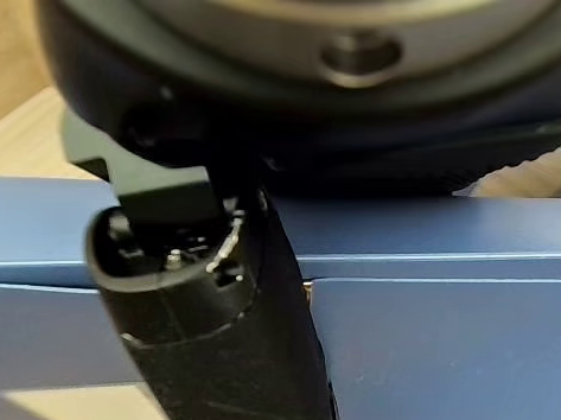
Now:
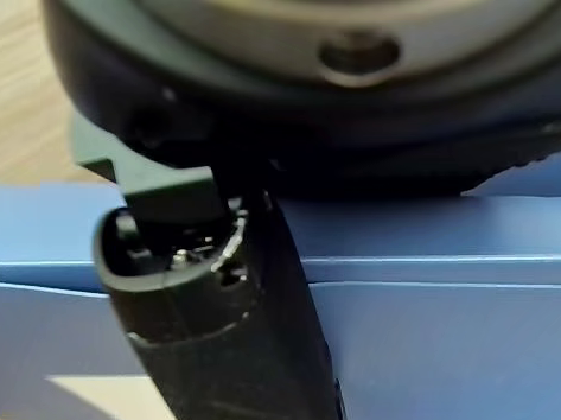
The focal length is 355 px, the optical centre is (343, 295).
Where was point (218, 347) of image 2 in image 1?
on the gripper
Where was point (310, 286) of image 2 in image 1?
moved
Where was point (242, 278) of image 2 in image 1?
moved
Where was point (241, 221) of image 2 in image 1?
moved
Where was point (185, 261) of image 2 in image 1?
moved
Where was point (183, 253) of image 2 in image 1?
moved
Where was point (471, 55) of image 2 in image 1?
on the gripper
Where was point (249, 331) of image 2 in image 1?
on the gripper
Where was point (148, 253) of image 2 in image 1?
on the gripper
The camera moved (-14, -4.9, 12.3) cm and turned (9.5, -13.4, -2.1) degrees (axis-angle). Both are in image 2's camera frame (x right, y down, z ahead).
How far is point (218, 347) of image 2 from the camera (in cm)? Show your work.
In image 1: it moves with the camera, so can't triangulate
Depth ≈ 6.1 cm
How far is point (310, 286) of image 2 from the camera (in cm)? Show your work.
In image 1: it moved, so can't triangulate
Depth ≈ 8.0 cm
